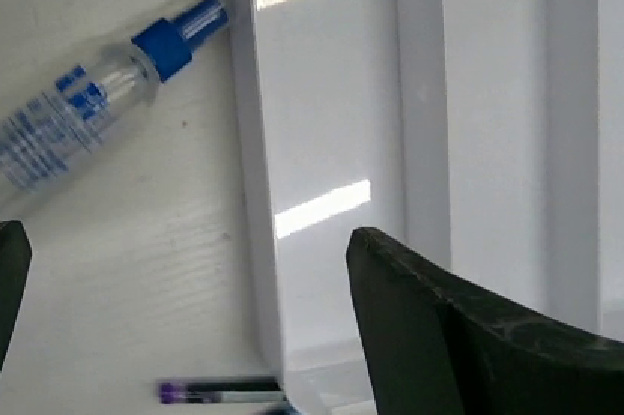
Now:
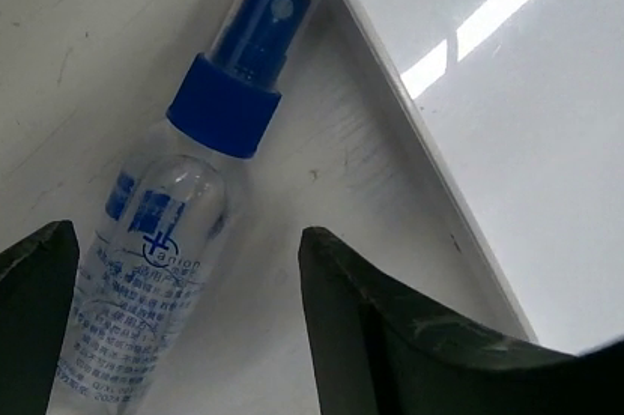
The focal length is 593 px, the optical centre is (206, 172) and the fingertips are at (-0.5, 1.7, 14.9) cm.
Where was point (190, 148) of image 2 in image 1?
[139, 54]
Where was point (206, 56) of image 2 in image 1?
[168, 19]
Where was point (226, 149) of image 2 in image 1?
[157, 66]
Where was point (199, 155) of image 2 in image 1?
[143, 61]
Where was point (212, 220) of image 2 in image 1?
[122, 110]
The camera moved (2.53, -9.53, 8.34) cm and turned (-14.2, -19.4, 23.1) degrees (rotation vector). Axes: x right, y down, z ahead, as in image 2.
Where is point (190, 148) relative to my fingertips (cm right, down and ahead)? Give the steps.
Match in image 1: (139, 54)
Lens distortion: small
Without the rotation = (139, 54) rotated by (14.2, 19.4, -23.1) degrees = (264, -110)
Shift in y = -110 - 148 = -258 px
Pixels from centre = -110 - 172 = -282 px
Depth = (focal length * move down - pixels from centre * move ahead) / shift = (593 * (-9.53) - (-282) * 8.34) / (-258) = (-5651.29 - (-2351.88)) / (-258) = -3299.41 / (-258) = 12.8 cm
Right of the camera = (x - centre x) * depth / focal length = (190 - 206) * 12.8 / 593 = -0.3 cm
Down from the camera = (y - centre y) * depth / focal length = (148 - 172) * 12.8 / 593 = -0.5 cm
From the fingertips = (right, down, depth) - fingertips = (-0.3, -0.5, 12.8) - (-0.5, 1.7, 14.9) = (0.2, -2.2, -2.1) cm
Between the fingers? no
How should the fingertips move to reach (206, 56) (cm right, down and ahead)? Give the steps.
Match in image 1: (168, 19)
Lens distortion: small
Without the rotation = (168, 19) rotated by (14.2, 19.4, -23.1) degrees = (277, -165)
Shift in y = -165 - 56 = -221 px
Pixels from centre = -165 - 172 = -337 px
Depth = (focal length * move down - pixels from centre * move ahead) / shift = (593 * (-9.53) - (-337) * 8.34) / (-221) = (-5651.29 - (-2810.58)) / (-221) = -2840.71 / (-221) = 12.9 cm
Right of the camera = (x - centre x) * depth / focal length = (206 - 206) * 12.9 / 593 = 0.0 cm
Down from the camera = (y - centre y) * depth / focal length = (56 - 172) * 12.9 / 593 = -2.5 cm
From the fingertips = (right, down, depth) - fingertips = (0.0, -2.5, 12.9) - (-0.5, 1.7, 14.9) = (0.5, -4.2, -2.0) cm
Between the fingers? no
